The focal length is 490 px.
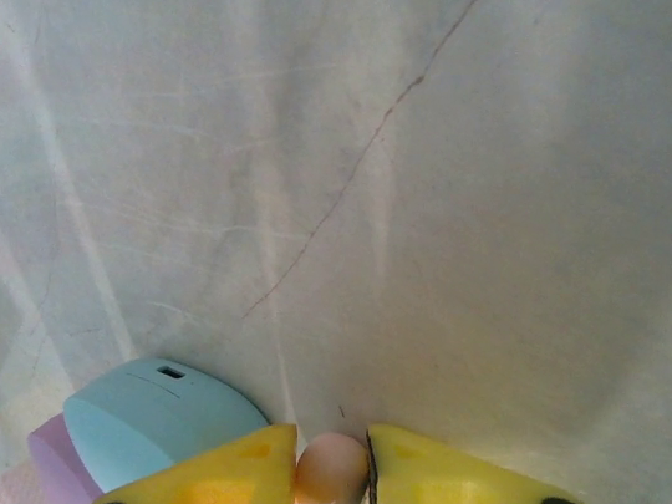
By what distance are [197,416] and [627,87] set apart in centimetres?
9.2

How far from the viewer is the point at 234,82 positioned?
0.08 m

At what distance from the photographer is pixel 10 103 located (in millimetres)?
123

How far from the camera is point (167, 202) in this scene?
101 mm

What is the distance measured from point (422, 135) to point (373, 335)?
3.5cm

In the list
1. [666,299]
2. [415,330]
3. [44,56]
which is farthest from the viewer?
[44,56]

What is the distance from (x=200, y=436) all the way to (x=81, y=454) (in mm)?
47

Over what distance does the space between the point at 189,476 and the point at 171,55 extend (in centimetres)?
6.8

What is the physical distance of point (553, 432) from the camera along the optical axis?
0.228 ft

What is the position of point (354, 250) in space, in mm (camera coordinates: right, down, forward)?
(3, 0, 77)

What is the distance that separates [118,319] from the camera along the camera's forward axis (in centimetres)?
13.7

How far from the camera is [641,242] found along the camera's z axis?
0.176 feet

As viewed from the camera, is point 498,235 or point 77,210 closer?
point 498,235

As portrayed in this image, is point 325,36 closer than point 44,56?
Yes

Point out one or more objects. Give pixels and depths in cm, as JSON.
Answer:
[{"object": "pink earbud", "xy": [331, 476], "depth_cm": 8.6}, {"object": "blue case", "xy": [163, 420], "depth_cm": 9.8}]

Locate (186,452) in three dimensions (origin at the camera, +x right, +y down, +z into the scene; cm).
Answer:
(-3.0, 4.0, 9.4)

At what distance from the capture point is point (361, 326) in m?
0.08

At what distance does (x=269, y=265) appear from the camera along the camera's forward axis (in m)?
0.09
